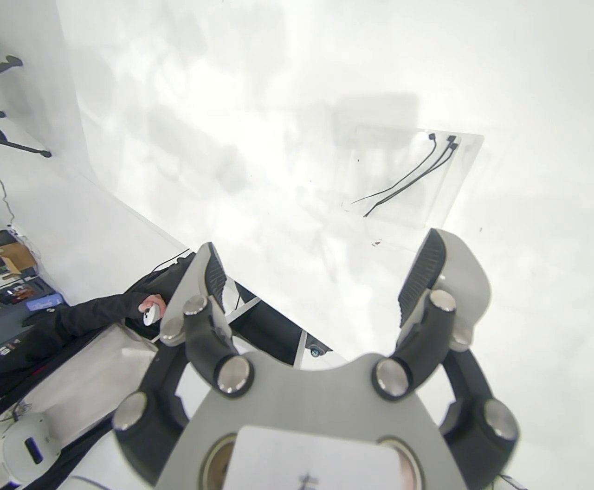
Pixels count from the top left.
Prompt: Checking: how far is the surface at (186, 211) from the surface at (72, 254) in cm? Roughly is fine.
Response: 330cm

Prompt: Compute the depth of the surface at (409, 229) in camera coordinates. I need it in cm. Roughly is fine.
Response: 21cm

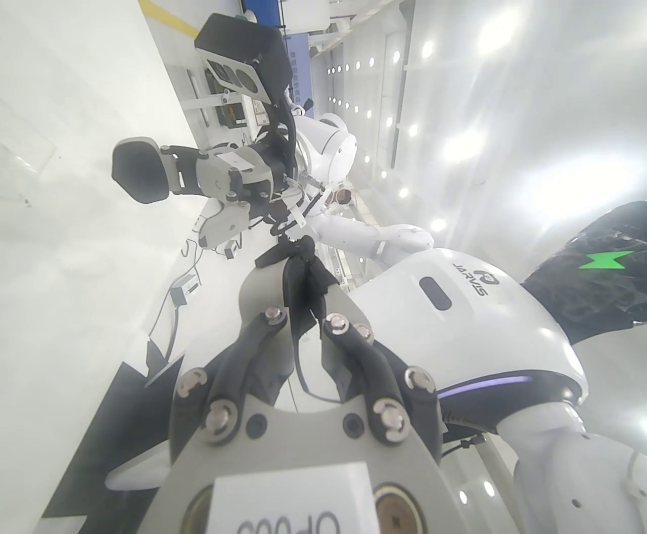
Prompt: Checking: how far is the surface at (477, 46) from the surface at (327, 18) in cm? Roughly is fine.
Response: 362cm

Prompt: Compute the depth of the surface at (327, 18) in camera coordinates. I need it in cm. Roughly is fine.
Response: 528cm

